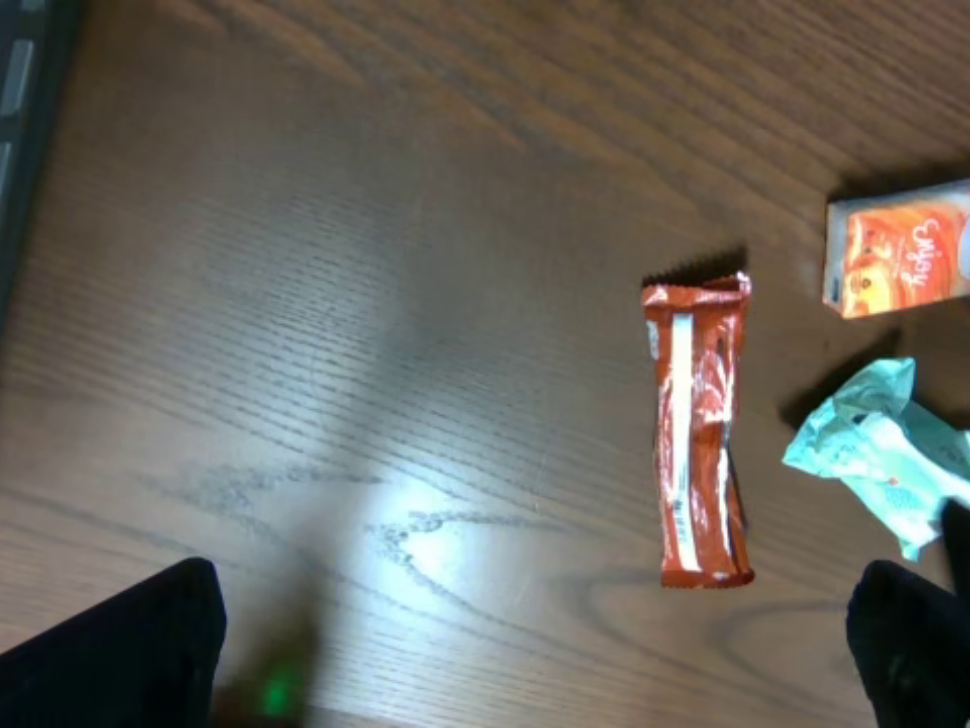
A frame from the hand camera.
Under 0.2m from my fingertips to the pale teal-and-white foil packet?

No

Is the tool tip left of the orange tissue pack?

Yes

what depth is the orange tissue pack at
No need to be exact. Use a full sentence.

The distance from the camera to the orange tissue pack is 0.29m.

